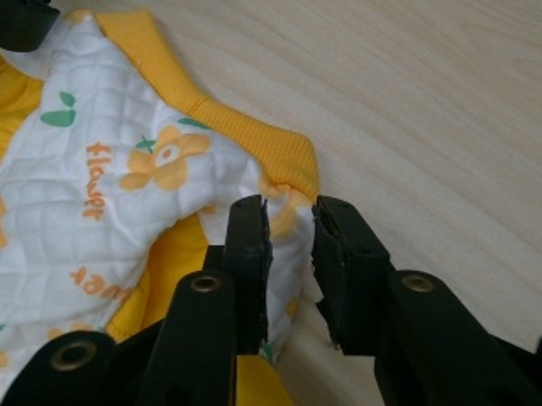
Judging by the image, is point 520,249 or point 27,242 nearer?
point 27,242

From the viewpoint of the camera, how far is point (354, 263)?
2.79 inches

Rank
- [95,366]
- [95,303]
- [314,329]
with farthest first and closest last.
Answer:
1. [314,329]
2. [95,303]
3. [95,366]

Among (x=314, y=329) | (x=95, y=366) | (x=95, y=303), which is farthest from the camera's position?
(x=314, y=329)

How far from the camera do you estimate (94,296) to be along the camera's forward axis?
0.342ft

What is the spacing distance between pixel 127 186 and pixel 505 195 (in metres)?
0.135

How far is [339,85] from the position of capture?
15.8 cm

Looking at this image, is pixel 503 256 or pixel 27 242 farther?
pixel 503 256

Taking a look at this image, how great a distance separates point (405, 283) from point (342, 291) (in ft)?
0.039

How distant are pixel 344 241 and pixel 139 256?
0.206 ft

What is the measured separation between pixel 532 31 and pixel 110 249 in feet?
0.622

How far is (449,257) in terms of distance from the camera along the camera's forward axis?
0.442ft

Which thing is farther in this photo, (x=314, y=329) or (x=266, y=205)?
(x=314, y=329)

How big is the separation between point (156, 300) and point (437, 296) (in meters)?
0.075

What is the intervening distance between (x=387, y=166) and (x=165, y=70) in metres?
0.095

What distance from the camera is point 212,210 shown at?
0.113 meters

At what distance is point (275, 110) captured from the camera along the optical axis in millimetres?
156

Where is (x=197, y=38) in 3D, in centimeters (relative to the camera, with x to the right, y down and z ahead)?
(-3.4, -7.6, 16.9)

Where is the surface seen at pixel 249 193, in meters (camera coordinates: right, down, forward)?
(-0.007, -0.003, 0.119)

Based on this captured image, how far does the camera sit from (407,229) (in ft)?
0.455

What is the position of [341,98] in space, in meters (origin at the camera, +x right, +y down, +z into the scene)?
(0.029, -0.044, 0.156)

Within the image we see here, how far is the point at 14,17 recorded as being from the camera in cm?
12.2

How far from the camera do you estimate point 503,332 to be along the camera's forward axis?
0.416 ft
